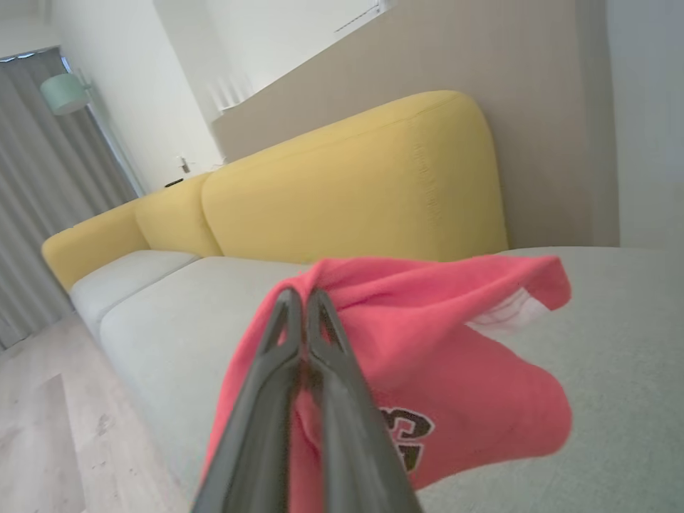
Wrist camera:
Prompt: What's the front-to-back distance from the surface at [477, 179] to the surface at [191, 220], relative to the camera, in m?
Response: by 0.77 metres

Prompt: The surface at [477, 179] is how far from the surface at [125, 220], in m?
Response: ~2.33 metres

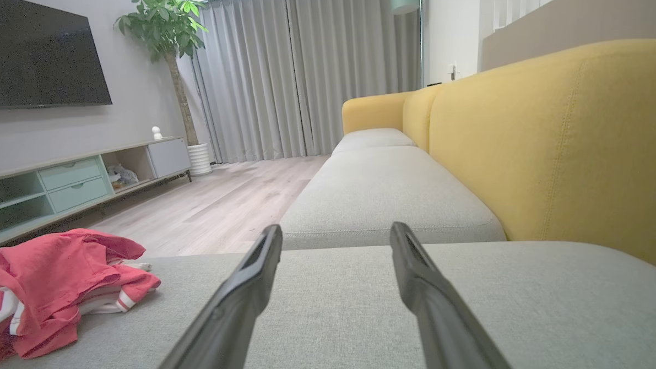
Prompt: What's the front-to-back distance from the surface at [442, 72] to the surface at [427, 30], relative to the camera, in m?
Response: by 0.49 metres

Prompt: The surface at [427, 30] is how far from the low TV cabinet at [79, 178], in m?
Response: ~3.31 metres

